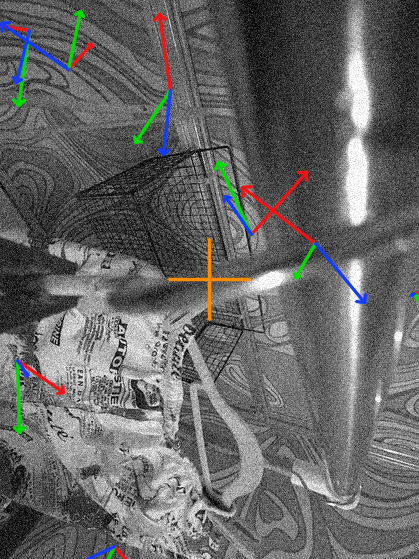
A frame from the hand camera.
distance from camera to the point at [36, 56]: 43.0 centimeters
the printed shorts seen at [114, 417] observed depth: 32.5 centimeters
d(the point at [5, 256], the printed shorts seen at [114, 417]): 31.6 centimeters
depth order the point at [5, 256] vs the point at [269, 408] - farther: The point at [269, 408]
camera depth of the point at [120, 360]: 28.8 centimeters
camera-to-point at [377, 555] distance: 55.4 centimeters
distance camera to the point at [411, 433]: 63.5 centimeters
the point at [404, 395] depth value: 58.0 centimeters
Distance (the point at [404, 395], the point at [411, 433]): 13.9 centimeters
